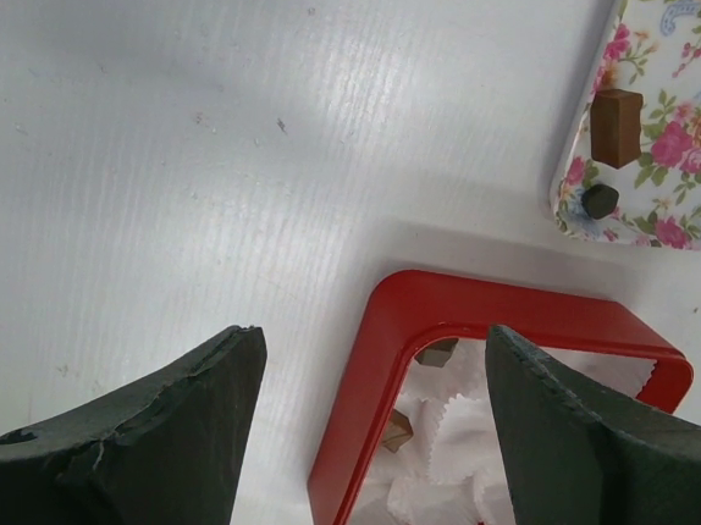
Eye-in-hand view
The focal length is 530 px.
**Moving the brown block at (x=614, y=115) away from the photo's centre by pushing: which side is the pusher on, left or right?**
left

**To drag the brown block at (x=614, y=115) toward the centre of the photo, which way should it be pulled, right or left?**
left

